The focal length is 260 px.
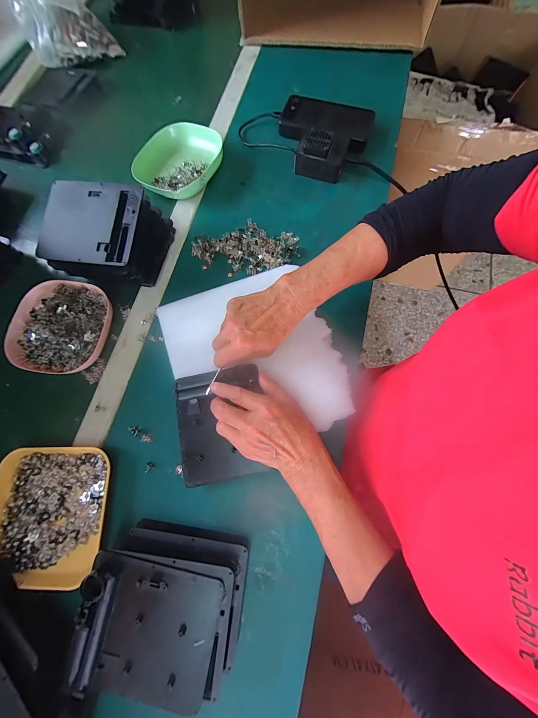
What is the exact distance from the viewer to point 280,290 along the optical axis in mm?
304

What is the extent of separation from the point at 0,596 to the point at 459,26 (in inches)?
61.50

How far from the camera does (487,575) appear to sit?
6.83 inches

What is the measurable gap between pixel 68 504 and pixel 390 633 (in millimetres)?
363

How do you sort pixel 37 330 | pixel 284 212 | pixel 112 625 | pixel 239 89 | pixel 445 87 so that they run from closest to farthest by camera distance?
pixel 112 625, pixel 37 330, pixel 284 212, pixel 239 89, pixel 445 87

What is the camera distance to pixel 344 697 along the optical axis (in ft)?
1.227

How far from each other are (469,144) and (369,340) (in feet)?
2.164

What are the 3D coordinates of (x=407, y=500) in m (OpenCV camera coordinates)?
(0.126, 0.128, 0.233)

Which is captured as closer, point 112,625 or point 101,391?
point 112,625

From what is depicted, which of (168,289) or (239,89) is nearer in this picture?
(168,289)

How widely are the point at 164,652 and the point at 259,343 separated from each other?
0.311m

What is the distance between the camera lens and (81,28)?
50.2cm

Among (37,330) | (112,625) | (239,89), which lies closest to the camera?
(112,625)

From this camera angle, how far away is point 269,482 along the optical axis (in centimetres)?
30.6

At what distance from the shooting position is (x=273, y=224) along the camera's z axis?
0.411 metres

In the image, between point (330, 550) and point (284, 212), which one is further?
point (284, 212)

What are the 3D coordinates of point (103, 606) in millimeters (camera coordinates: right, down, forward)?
(-157, 234, 245)

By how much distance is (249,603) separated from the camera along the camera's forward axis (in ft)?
0.937

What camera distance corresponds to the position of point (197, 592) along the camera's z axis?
252 mm

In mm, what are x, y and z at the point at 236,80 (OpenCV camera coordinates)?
(-62, -539, 500)

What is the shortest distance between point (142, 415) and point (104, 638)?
0.214 m

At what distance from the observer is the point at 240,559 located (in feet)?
0.918

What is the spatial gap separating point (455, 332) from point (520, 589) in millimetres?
197
